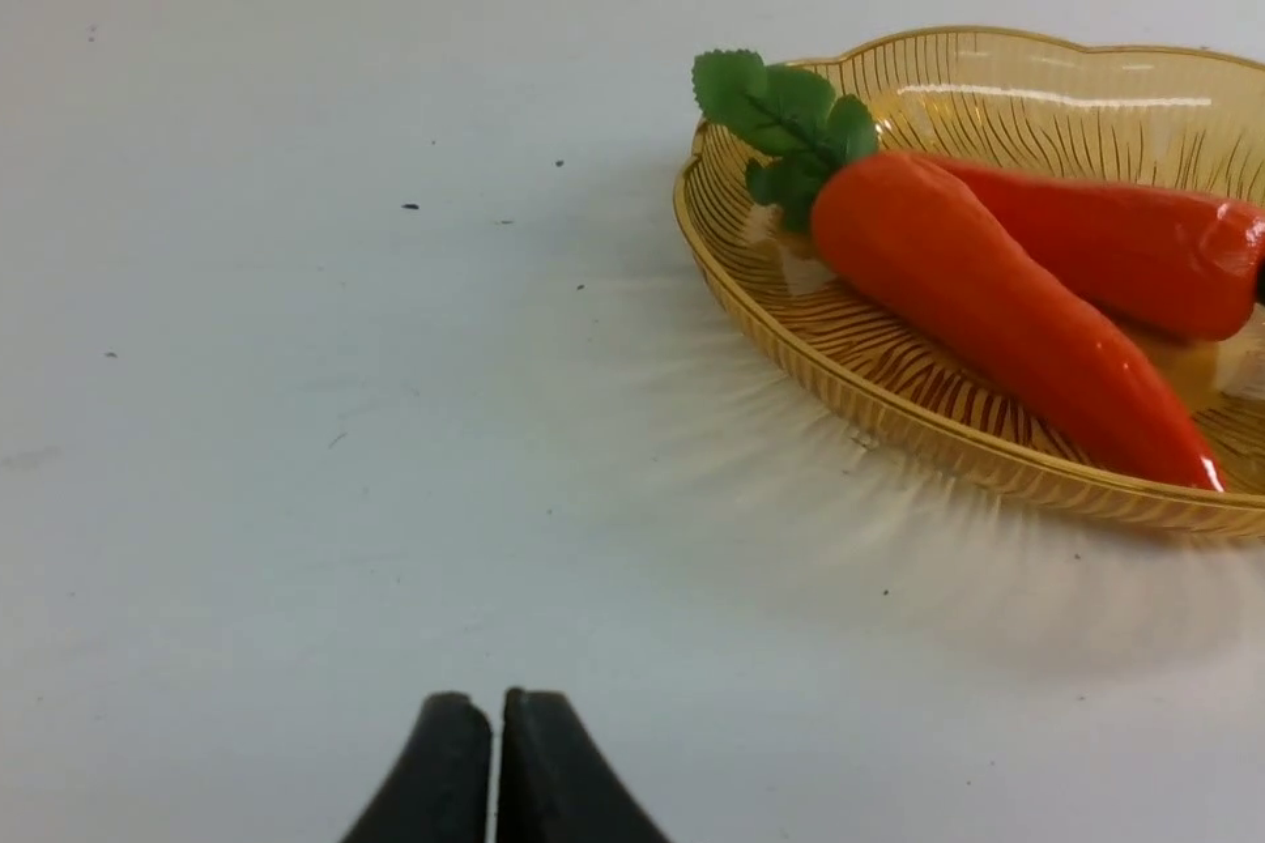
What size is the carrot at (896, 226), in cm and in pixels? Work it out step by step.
Physical span ≈ 18.9 cm
Endpoints: (694, 69), (1217, 476)
Apparent span = √((1217 − 694)² + (476 − 69)²) = 663 px
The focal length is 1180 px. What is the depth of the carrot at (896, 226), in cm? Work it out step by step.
Distance = focal length × physical span / apparent span = 1180 × 18.9 / 663 = 33.6 cm
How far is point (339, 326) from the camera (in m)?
0.362
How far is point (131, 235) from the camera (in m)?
0.400
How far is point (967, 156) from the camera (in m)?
0.415
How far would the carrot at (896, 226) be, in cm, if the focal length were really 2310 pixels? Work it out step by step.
Distance = focal length × physical span / apparent span = 2310 × 18.9 / 663 = 65.9 cm
